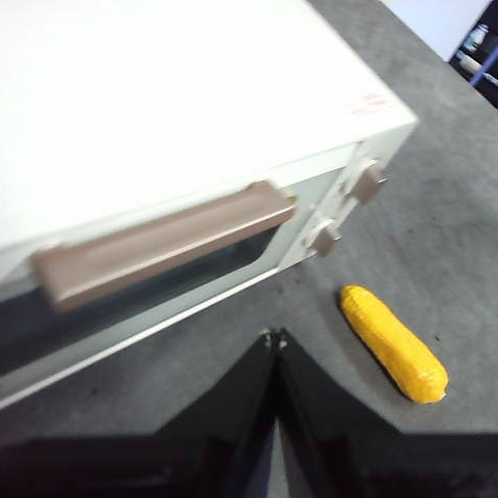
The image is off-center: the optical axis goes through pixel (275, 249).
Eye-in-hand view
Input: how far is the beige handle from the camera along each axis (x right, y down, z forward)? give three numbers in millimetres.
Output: -81, 10, 201
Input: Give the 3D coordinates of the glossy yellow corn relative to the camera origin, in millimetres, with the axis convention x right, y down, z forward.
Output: 128, 109, 434
